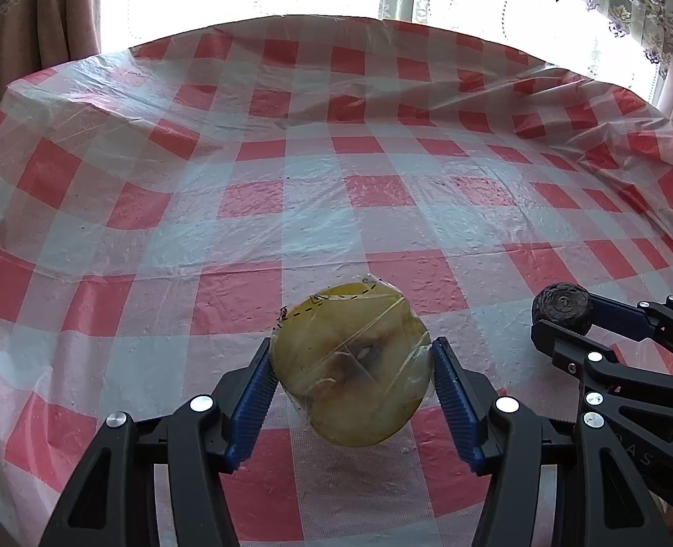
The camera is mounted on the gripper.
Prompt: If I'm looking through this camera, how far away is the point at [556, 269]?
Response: 202 mm

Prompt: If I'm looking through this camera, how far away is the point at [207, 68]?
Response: 360 mm

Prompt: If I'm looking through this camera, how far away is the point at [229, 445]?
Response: 65 mm

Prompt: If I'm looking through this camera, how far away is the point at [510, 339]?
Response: 160 mm

